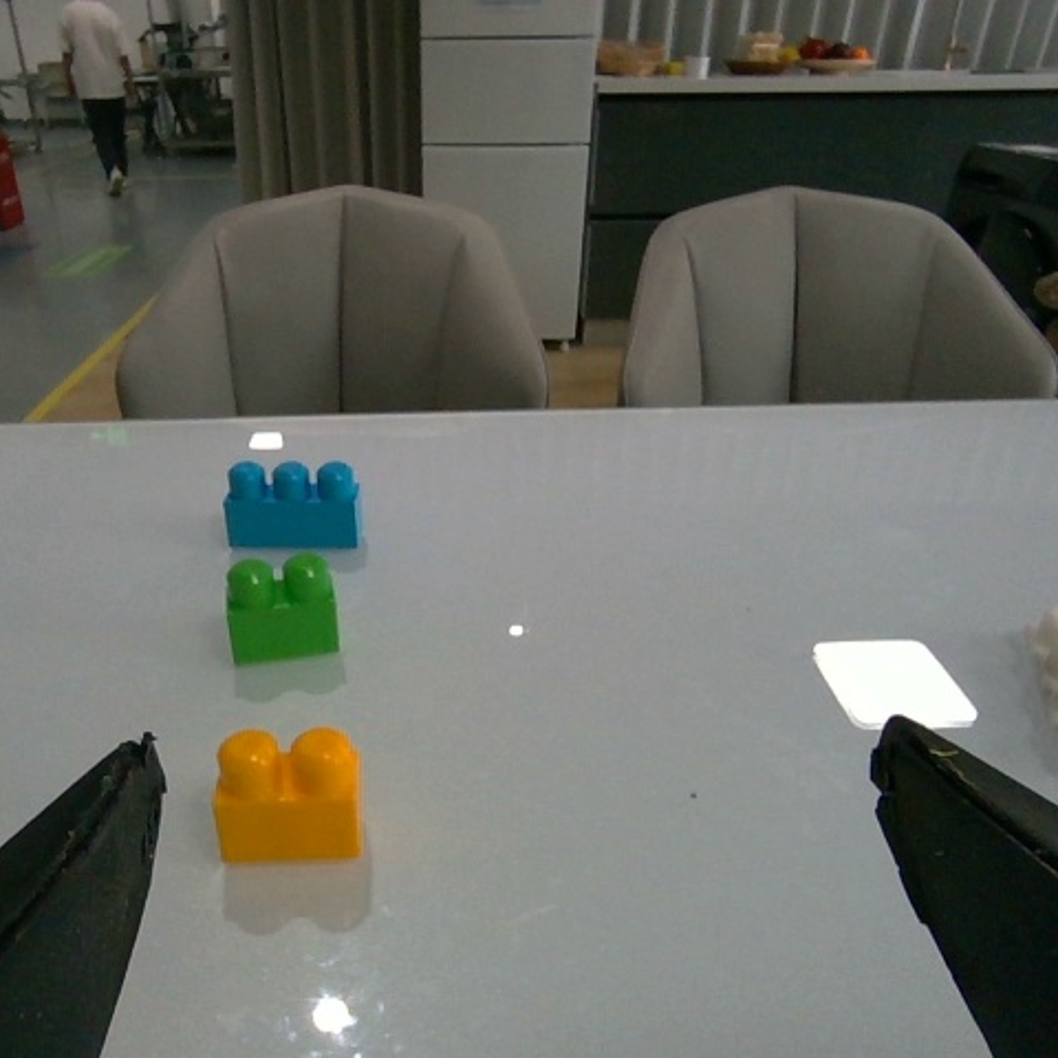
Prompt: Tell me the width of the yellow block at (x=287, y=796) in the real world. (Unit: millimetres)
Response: Around 63 millimetres across.

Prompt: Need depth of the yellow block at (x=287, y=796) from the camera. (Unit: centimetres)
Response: Close to 37.8 centimetres.

